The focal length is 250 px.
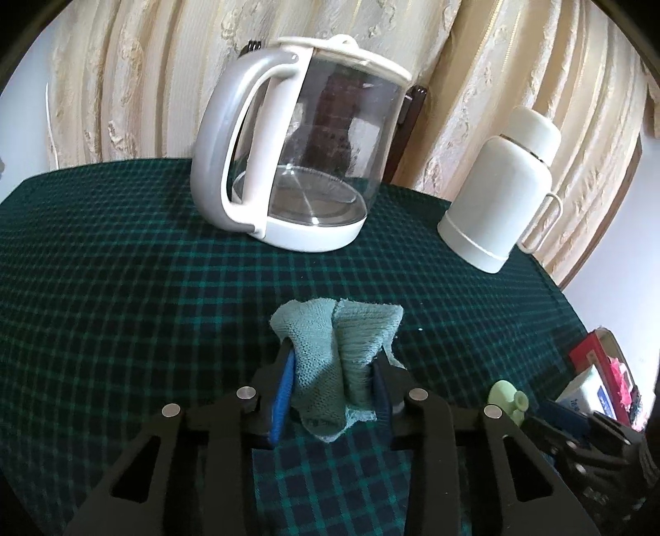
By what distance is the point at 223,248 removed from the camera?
0.210 m

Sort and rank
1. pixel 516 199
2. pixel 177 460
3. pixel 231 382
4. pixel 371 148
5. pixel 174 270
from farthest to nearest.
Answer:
pixel 516 199 → pixel 371 148 → pixel 174 270 → pixel 231 382 → pixel 177 460

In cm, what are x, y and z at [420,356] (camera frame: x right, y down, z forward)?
(7.0, 6.1, 18.5)

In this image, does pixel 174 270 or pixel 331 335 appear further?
pixel 174 270

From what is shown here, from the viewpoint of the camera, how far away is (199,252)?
0.198 meters

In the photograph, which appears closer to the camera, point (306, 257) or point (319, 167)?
point (319, 167)

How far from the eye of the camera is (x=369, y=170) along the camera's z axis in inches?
8.58

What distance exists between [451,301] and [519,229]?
0.164 metres

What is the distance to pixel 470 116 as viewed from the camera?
1.664 feet

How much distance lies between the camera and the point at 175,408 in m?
0.063

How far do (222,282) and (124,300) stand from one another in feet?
0.269

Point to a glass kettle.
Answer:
[301, 153]

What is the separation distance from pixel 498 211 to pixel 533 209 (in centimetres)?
5.7

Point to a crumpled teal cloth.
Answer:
(336, 346)

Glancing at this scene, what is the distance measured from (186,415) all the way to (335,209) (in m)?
0.196

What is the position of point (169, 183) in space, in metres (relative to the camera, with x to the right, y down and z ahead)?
(-0.205, -0.122, 0.259)

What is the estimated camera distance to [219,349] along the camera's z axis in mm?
145

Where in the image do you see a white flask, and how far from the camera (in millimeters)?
[501,182], 252 millimeters

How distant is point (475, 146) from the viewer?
0.561m

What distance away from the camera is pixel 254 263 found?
0.208 metres
